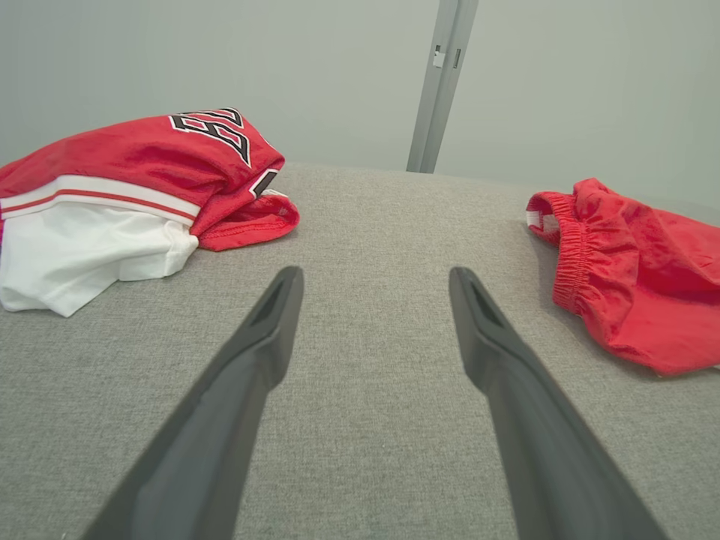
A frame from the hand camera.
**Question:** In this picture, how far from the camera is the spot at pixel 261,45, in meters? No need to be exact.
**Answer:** The camera sees the spot at pixel 261,45 at a depth of 0.64 m.

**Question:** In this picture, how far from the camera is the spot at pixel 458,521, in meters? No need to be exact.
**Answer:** The camera sees the spot at pixel 458,521 at a depth of 0.17 m.

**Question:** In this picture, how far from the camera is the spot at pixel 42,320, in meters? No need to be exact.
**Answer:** The camera sees the spot at pixel 42,320 at a depth of 0.22 m.

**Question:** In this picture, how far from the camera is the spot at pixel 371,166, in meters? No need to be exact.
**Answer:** The camera sees the spot at pixel 371,166 at a depth of 0.79 m.

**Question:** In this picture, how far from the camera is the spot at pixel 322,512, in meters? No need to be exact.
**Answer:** The camera sees the spot at pixel 322,512 at a depth of 0.17 m.

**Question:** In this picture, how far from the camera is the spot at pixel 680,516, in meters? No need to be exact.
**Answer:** The camera sees the spot at pixel 680,516 at a depth of 0.19 m.

